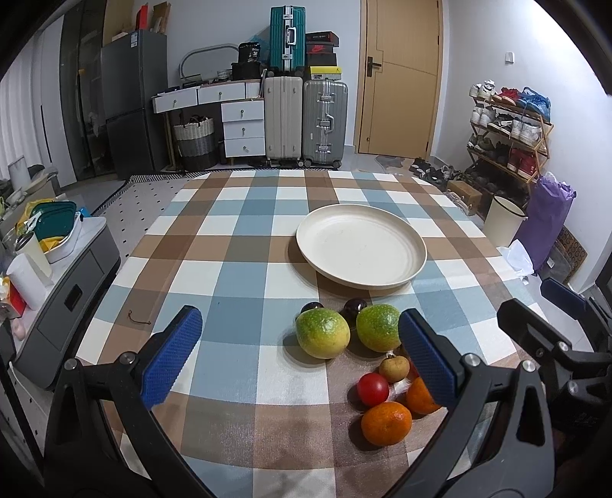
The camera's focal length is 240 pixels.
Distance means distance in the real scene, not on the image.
Any idea how far the spot at column 131, row 189 is from the spot at column 228, row 212?
180.1 centimeters
What is the depth value of the spot at column 378, row 349?
19.7 centimeters
Which is nearer to us in this shot, the spot at column 242, row 411 or the spot at column 372, row 124?
the spot at column 242, row 411
Order the spot at column 131, row 189 and the spot at column 316, row 372 by distance to the camera: which is closest?
the spot at column 316, row 372
What's the camera depth reading for the spot at column 316, row 72?
153.3 centimeters
How far does the camera sit from the spot at column 228, row 212?
43.1 centimeters
Based on this photo, what's the distance between the spot at column 372, row 124 and the spot at column 316, row 372?
247.2 centimeters
Please give distance of the spot at column 316, row 72 from the spot at column 242, row 411.
203.3 centimeters
